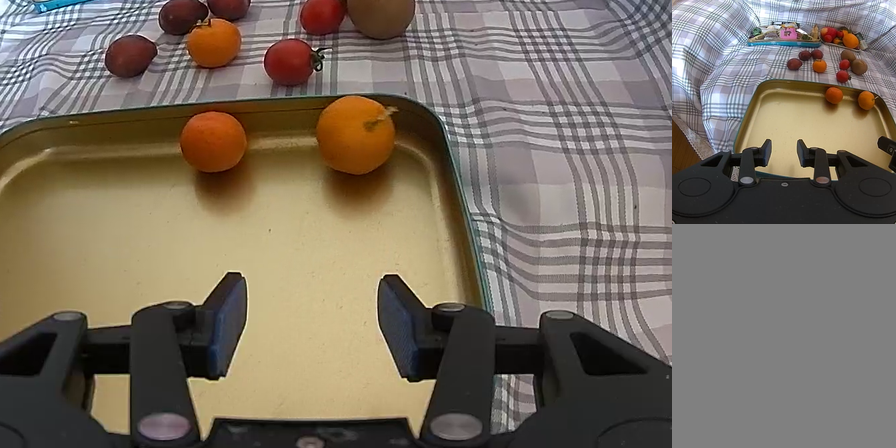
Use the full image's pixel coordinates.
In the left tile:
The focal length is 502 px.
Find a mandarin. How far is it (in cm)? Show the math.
Position in the image: (213, 42)
Opposite edges: (193, 60), (236, 26)
Apparent size = sqrt((236 - 193)**2 + (60 - 26)**2) = 55 px
Actual size ~ 4.4 cm
Distance = focal length * actual size / apparent size = 502 * 4.4 / 55 = 40.2 cm
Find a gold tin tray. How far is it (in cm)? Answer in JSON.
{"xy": [461, 212], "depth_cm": 23.2}
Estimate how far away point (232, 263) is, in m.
0.258
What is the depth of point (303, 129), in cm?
31.2
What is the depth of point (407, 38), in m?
0.390
